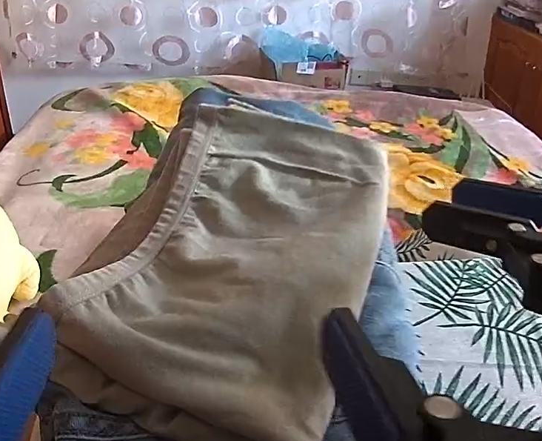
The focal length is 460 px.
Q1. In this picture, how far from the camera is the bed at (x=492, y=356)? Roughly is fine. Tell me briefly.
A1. Somewhere near 12in.

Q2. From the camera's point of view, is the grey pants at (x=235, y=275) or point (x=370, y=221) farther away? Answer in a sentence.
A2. Point (x=370, y=221), it's more distant.

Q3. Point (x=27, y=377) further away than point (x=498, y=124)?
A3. No.

